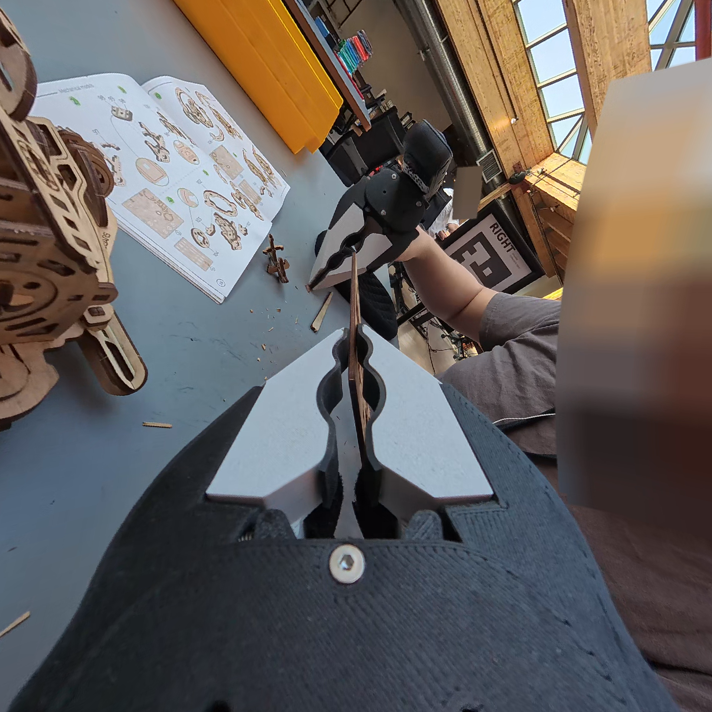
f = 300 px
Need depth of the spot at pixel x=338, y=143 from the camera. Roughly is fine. Approx. 211 cm
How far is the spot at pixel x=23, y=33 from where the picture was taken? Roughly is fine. Approx. 18 cm
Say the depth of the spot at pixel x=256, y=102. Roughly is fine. Approx. 47 cm
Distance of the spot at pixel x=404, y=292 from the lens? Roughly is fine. Approx. 354 cm
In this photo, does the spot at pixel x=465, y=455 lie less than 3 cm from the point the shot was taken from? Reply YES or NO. NO
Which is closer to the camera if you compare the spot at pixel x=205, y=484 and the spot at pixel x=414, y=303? The spot at pixel x=205, y=484
